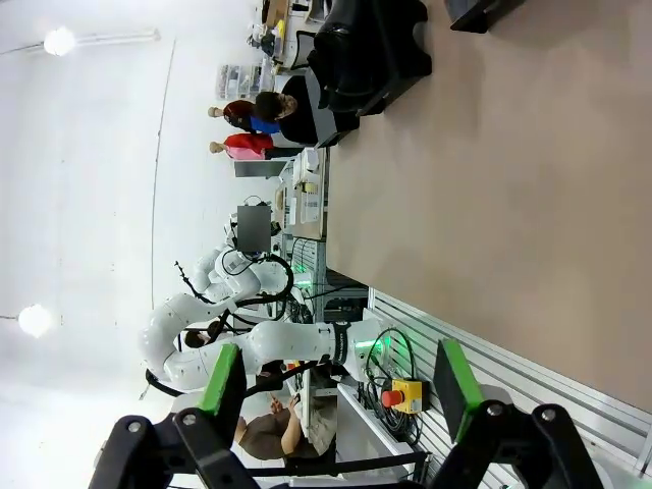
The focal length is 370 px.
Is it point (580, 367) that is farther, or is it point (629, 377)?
point (580, 367)

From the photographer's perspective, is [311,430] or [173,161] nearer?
[311,430]

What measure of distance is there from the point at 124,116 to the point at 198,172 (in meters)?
1.37

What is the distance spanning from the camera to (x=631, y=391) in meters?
0.21

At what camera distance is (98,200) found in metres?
4.40

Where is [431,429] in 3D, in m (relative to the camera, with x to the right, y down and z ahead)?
(0.242, 0.410, 0.762)

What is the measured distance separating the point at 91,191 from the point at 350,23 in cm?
505.8

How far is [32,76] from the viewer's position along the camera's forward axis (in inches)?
151.03

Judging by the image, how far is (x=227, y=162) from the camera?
4.90 metres

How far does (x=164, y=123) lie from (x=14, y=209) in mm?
2671

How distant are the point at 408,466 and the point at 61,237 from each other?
5347mm

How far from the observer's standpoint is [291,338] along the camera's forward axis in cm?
98.3

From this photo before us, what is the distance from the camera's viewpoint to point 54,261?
4.28 m

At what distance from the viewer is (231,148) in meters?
4.74

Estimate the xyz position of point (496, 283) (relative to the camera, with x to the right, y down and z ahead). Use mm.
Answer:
(199, 38, 401)

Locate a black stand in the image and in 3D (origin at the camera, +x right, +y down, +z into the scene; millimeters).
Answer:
(367, 52), at (70, -342, 569)

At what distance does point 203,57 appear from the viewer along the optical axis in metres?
4.56

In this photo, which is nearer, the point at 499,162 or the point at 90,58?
the point at 499,162
